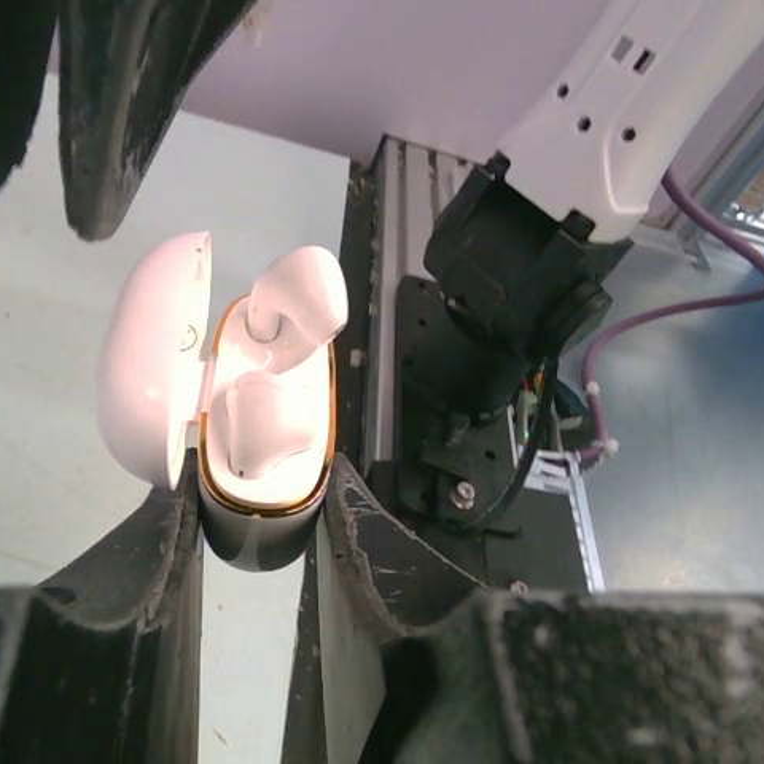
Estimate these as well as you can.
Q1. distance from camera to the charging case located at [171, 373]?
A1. The charging case located at [171, 373] sits about 10cm away.

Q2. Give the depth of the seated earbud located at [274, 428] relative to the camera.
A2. Approximately 11cm.

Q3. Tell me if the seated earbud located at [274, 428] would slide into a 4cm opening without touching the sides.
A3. yes

